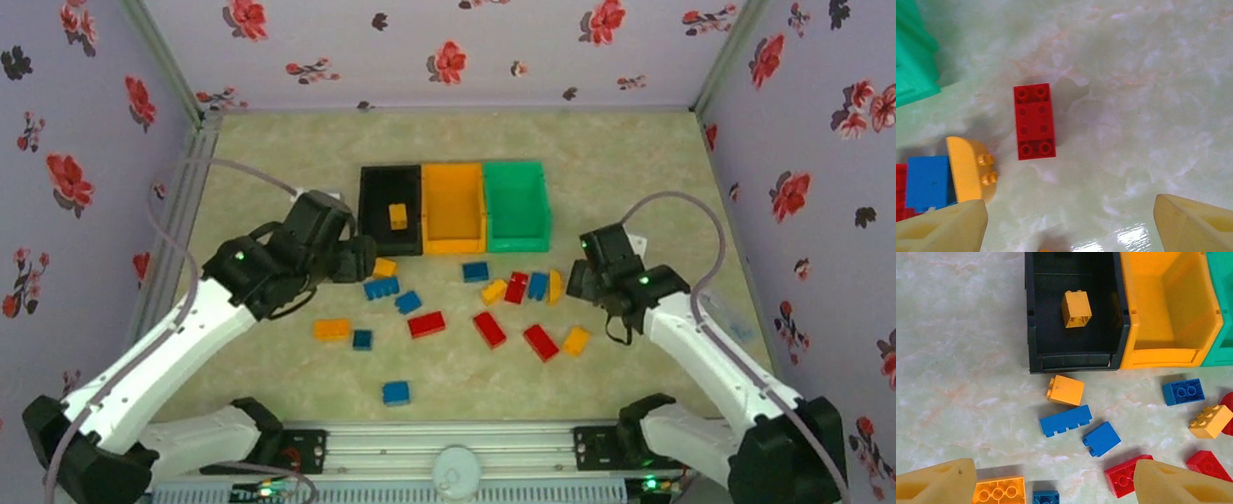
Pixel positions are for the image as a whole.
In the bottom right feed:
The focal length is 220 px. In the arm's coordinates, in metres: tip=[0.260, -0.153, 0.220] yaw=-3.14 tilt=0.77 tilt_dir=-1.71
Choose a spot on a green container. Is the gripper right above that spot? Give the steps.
Green container: at (1222, 308)
Spot straight below the gripper: (1034, 447)
Gap right in the picture ~ 0.227 m
Gap up in the picture ~ 0.173 m
Picture right, in the arm's axes = (cos(yaw), sin(yaw)) = (cos(-3.14), sin(-3.14)) = (-1.000, -0.002)
Picture up, in the arm's axes = (-sin(yaw), cos(yaw)) = (0.002, -1.000)
Move = gap right * picture right + gap up * picture up = 0.227 * (-1.000, -0.002) + 0.173 * (0.002, -1.000) = (-0.227, -0.173) m
New position = tip + move = (0.260, -0.153) + (-0.227, -0.173) = (0.033, -0.326) m
Length of the move = sqrt((-0.227)**2 + (-0.173)**2) = 0.285 m
Lined up (within 0.02 m)? 0.285 >= 0.02, so no
